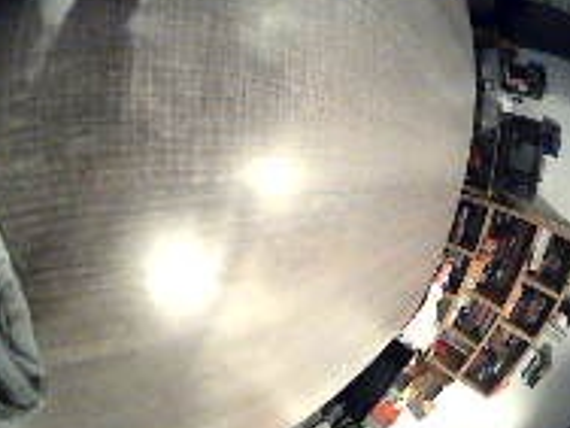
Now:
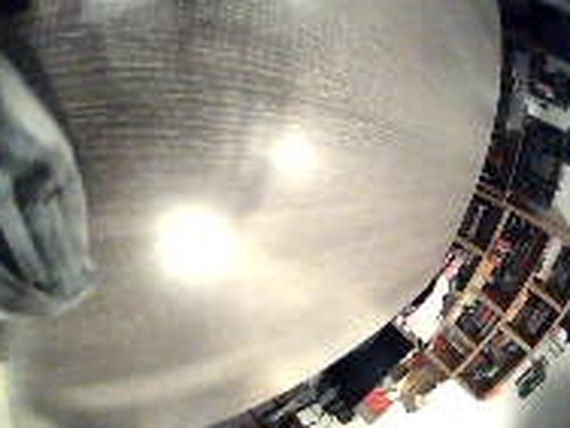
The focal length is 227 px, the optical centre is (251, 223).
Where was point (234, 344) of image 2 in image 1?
[220, 410]
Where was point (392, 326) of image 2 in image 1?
[390, 336]
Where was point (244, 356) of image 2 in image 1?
[231, 416]
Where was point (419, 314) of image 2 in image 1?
[416, 322]
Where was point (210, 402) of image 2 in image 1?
out of view
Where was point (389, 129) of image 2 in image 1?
[360, 186]
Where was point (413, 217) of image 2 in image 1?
[394, 257]
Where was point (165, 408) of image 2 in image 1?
out of view
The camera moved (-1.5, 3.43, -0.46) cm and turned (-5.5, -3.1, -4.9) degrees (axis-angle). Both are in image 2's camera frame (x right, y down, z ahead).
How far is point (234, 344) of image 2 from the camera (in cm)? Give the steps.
In image 1: (220, 410)
Lens distortion: too large to triangulate
Depth by eye: about 16.4 cm
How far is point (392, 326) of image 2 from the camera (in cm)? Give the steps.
In image 1: (390, 336)
Lens distortion: too large to triangulate
Depth by eye: about 193.3 cm
